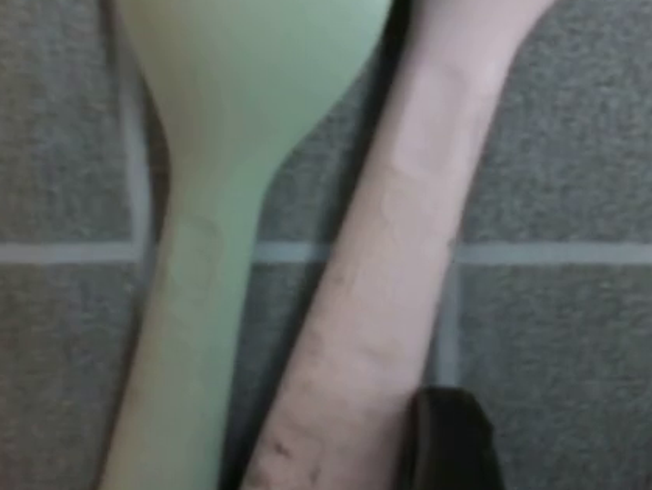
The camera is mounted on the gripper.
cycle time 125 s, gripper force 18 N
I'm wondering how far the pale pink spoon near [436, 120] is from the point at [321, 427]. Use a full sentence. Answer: The straight-line distance between the point at [321, 427] and the pale pink spoon near [436, 120] is 1.6 inches.
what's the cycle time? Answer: 125 s
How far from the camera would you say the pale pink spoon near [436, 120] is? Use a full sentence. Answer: The z-distance from the camera to the pale pink spoon near [436, 120] is 4.3 inches.
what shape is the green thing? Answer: It has a long handle that flares out into a wider, rounded end at the top.
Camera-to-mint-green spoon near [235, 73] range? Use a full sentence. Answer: The depth of the mint-green spoon near [235, 73] is 4.1 inches.
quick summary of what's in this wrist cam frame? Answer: A close-up of a pale green and a pale pink spoon-like utensil on a grey surface with light grid lines, with a dark object at the bottom edge.
